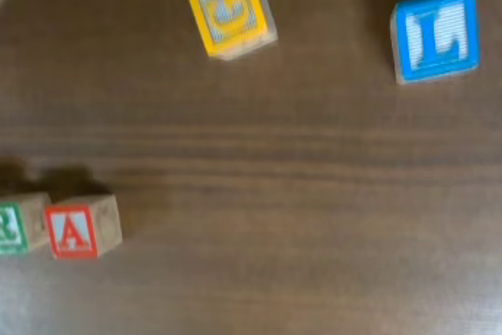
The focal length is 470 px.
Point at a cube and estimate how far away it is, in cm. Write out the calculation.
Pixel: (433, 22)
Edge pixels: (393, 40), (477, 31)
Size in pixels = √((477 - 393)² + (40 - 31)²) = 84 px
Actual size ≈ 3.3 cm
Distance from the camera = focal length × actual size / size in pixels = 470 × 3.3 / 84 = 18.5 cm
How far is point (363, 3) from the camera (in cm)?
22.8
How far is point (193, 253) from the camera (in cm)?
28.4
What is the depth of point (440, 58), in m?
0.198
